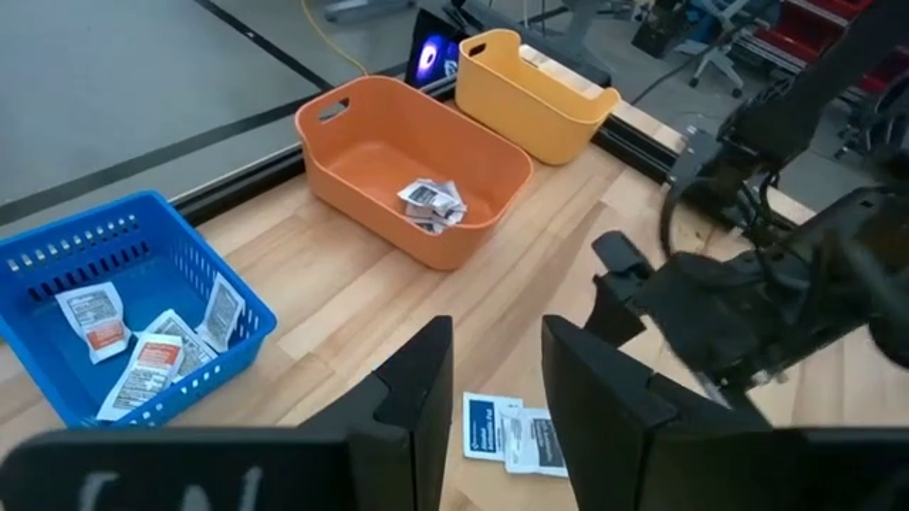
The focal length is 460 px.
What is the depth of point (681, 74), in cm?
332.5
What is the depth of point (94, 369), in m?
0.296
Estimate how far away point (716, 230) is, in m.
0.603
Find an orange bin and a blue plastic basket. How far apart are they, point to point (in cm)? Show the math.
Orange bin: pixel (355, 128), depth ≈ 48.7 cm
Blue plastic basket: pixel (57, 256), depth ≈ 30.4 cm
Difference in the image plane ≈ 21.0 cm
Depth difference = 48.7 − 30.4 = 18.3 cm
Distance = √(difference in the image plane² + depth difference²) = √(21.0² + 18.3²) = 27.9 cm
